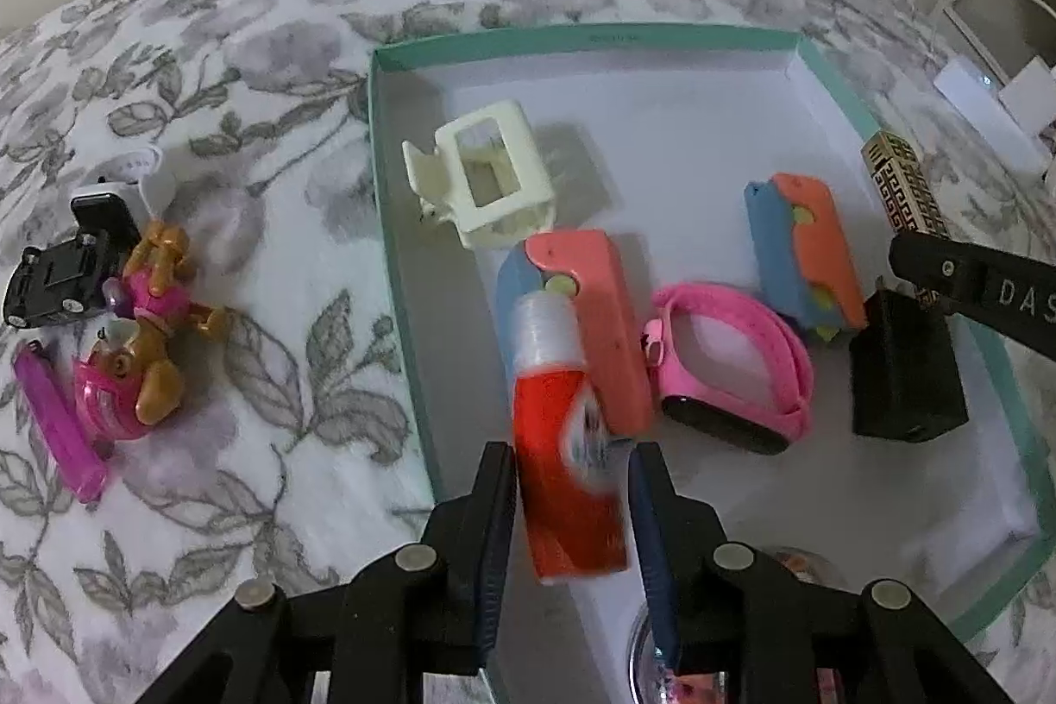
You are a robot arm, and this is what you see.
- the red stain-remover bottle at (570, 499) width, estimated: 21 millimetres
